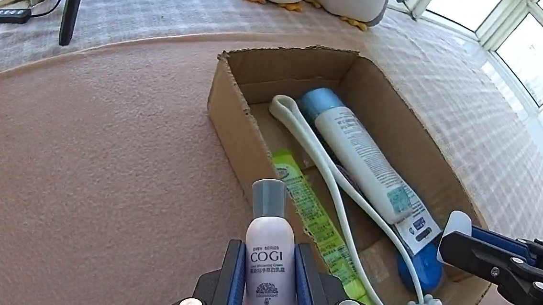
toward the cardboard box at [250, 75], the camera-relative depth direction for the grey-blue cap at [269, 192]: farther
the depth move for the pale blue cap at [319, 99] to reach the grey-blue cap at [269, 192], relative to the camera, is closer
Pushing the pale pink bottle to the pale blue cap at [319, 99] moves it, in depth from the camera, farther
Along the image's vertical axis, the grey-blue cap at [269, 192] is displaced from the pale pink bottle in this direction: up.
